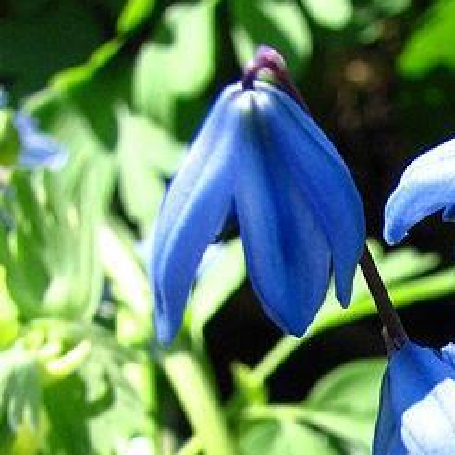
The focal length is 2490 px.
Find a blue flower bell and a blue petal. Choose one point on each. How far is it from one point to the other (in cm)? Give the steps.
Blue flower bell: at (265, 204), depth ≈ 14.1 cm
Blue petal: at (193, 213), depth ≈ 14.1 cm
Offset across the image ≈ 0.4 cm
Depth offset = 14.1 - 14.1 = 0.0 cm
Straight-line distance = √(offset across the image² + depth offset²) = √(0.4² + 0.0²) = 0.4 cm
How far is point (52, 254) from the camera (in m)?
0.20
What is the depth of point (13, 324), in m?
0.18
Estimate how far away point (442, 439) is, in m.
0.14
